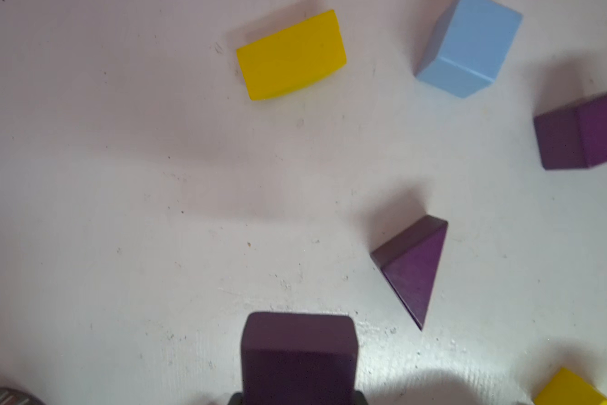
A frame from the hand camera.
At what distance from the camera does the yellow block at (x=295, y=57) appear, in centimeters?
around 15.7 cm

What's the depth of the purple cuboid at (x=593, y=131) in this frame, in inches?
around 5.7 in

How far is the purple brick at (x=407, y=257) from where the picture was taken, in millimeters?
around 159 mm

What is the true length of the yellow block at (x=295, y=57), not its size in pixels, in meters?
around 0.053 m

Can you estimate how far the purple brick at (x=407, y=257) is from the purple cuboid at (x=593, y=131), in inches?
around 4.0 in

